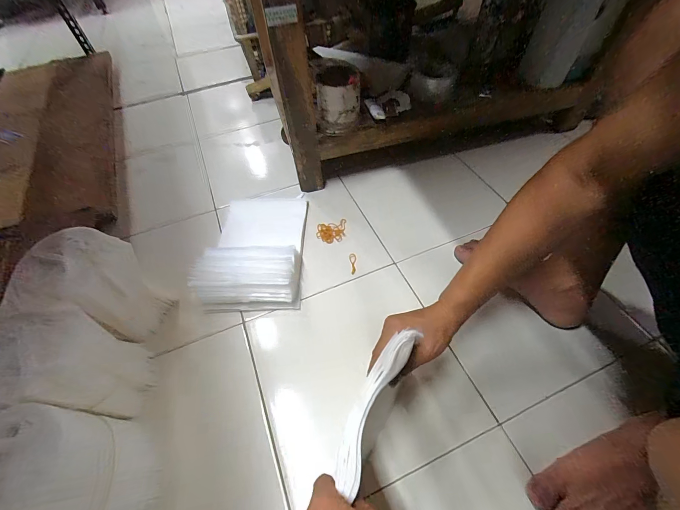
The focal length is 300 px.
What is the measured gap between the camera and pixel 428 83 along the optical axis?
25.61 inches

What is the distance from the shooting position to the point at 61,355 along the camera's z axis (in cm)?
33.4

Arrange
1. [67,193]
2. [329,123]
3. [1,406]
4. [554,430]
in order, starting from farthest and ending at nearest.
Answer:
[67,193]
[329,123]
[554,430]
[1,406]

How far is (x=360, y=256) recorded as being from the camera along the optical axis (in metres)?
0.590

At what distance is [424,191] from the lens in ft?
2.528

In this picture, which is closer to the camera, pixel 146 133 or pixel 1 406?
pixel 1 406

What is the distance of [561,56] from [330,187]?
569mm

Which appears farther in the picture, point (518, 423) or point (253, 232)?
point (253, 232)

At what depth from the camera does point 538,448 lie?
39.4cm

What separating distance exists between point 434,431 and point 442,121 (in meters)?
0.613

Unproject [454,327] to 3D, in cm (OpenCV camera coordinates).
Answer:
(14.0, 8.9, 36.6)

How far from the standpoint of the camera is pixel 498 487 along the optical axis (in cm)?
37.8

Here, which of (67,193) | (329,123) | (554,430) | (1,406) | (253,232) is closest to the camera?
(1,406)

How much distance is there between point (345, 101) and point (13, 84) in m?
1.479

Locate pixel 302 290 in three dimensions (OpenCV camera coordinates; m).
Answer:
(-0.069, 0.066, 0.551)

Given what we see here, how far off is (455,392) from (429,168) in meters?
0.532

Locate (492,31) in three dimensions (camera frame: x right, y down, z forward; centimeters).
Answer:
(31.2, -45.8, 61.3)

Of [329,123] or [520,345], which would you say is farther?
[329,123]

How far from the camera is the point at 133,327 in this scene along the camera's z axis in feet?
1.585

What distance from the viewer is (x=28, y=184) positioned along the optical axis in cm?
73.4

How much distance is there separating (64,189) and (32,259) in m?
0.492

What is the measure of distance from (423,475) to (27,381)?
46.9cm

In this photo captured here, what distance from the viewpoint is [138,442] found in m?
0.414
